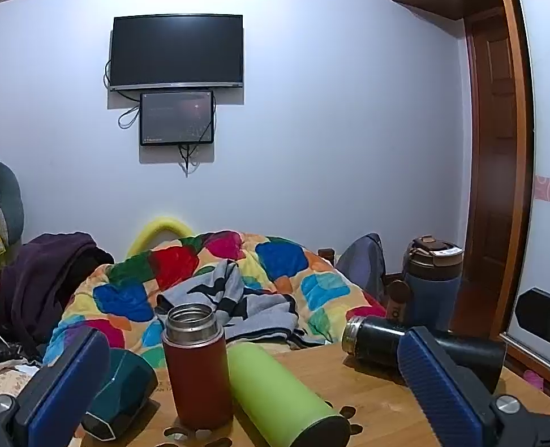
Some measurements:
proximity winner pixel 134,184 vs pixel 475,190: pixel 134,184
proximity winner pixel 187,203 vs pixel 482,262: pixel 187,203
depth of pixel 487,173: 7.3ft
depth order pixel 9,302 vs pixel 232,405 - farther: pixel 9,302
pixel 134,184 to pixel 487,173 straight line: 7.9ft
